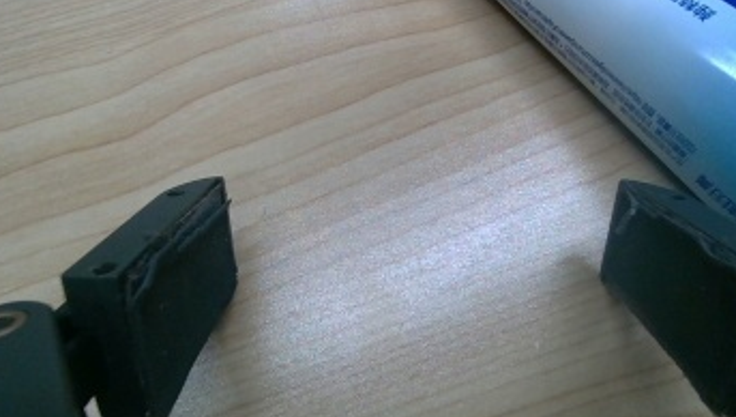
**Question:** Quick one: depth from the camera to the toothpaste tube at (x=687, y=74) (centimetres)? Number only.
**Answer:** 9.4

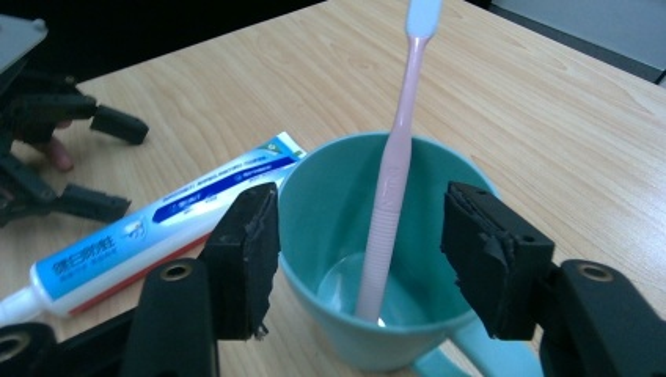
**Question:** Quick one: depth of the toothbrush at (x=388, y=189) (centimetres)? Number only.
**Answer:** 14.4

